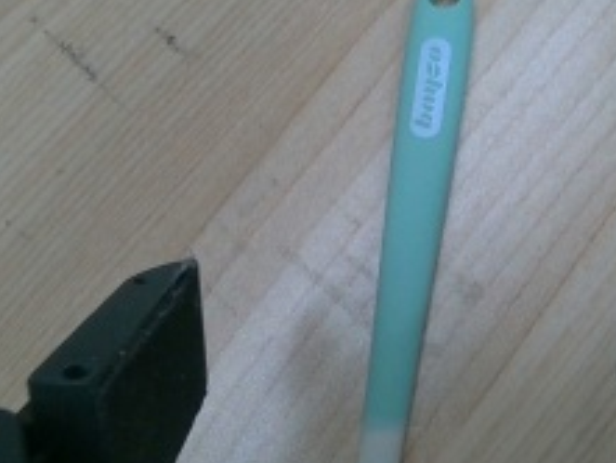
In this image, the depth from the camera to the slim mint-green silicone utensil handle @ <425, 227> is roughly 0.14 metres.
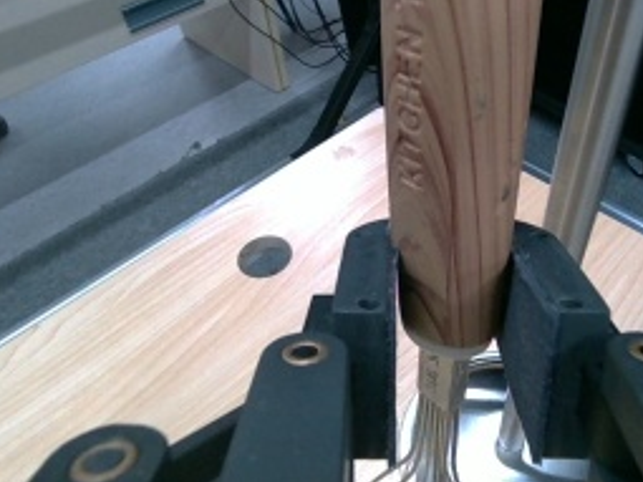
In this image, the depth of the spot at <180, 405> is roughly 0.42 metres.
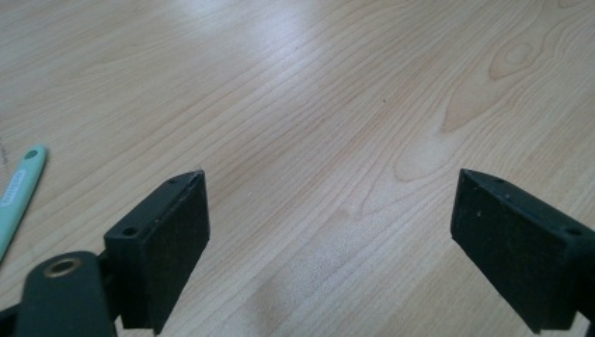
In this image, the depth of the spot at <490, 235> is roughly 0.08 metres.
